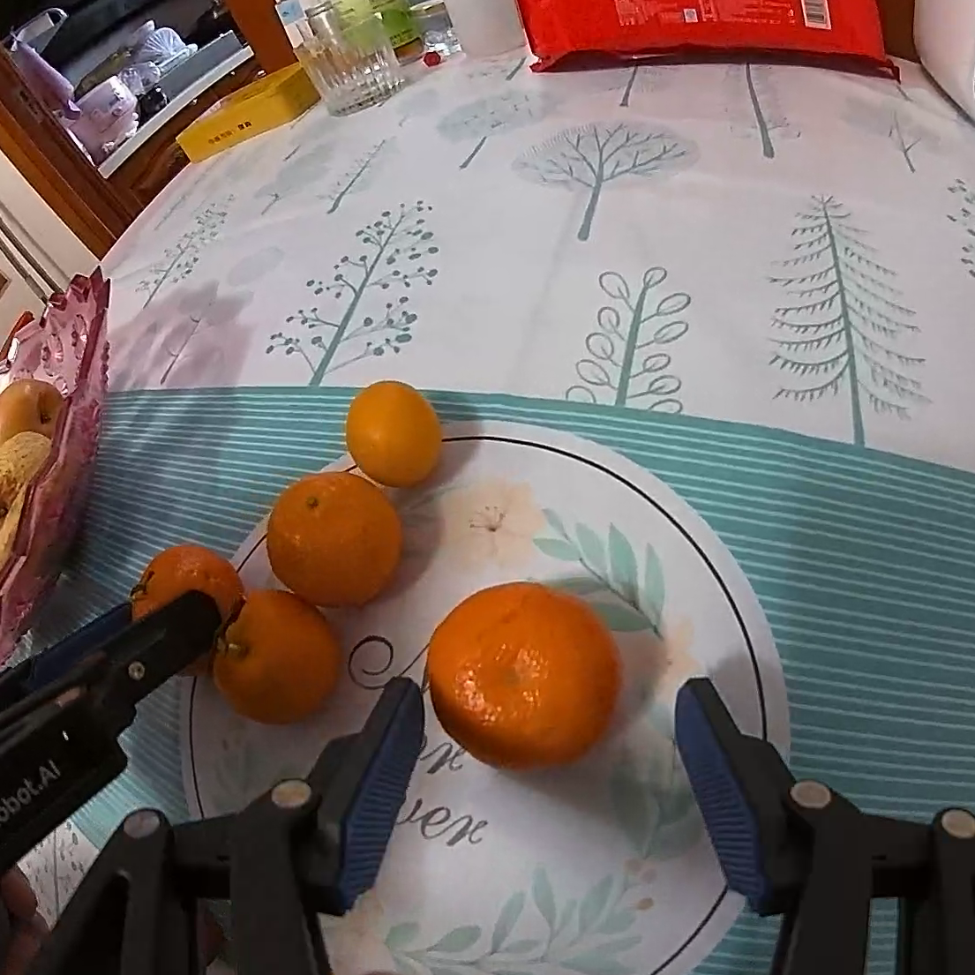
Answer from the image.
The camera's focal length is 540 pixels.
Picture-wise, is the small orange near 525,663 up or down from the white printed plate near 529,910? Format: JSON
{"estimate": "up"}

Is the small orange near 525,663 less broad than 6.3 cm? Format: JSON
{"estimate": true}

